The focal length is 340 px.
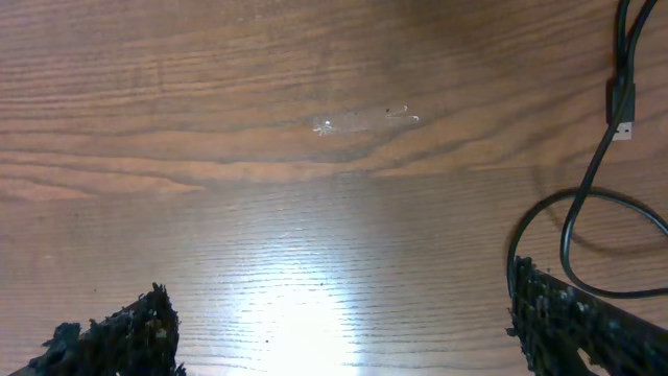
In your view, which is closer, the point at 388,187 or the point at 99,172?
the point at 388,187

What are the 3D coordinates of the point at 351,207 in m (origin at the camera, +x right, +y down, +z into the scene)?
(0.017, 0.017, 0.277)

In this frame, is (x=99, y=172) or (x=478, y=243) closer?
(x=478, y=243)

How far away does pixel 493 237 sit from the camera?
0.879ft

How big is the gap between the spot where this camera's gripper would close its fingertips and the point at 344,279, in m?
0.195

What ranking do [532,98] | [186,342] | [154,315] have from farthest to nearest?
[186,342]
[532,98]
[154,315]

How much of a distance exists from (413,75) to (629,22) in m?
0.156

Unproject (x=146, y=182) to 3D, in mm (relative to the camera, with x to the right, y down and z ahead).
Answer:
(-160, -3, 293)

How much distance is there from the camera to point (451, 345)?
281 millimetres

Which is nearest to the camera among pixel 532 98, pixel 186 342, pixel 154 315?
pixel 154 315

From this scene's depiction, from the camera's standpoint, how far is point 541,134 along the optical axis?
256 millimetres

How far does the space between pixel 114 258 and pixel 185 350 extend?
4.15 inches

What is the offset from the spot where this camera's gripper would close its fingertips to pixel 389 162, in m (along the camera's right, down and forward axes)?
(0.047, -0.054, 0.175)

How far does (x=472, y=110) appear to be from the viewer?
0.260 metres

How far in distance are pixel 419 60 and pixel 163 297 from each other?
0.239 metres

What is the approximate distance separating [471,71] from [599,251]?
0.172 m

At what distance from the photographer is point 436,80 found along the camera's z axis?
0.853 feet

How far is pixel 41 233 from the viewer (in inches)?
12.17

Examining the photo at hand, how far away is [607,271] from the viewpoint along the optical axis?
262 millimetres

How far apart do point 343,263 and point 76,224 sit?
24.4 cm

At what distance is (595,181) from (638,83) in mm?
76

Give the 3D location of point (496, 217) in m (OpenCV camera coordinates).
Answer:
(0.130, 0.025, 0.266)

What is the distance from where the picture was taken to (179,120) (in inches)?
11.18

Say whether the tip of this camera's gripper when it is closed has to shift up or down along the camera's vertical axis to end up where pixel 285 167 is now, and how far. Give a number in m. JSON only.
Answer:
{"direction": "up", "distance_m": 0.050}

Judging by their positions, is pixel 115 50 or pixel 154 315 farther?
pixel 115 50

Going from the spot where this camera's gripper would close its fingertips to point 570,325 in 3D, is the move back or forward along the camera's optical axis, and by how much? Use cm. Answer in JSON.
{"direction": "back", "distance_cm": 2.4}

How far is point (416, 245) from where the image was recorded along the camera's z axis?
27.5 cm
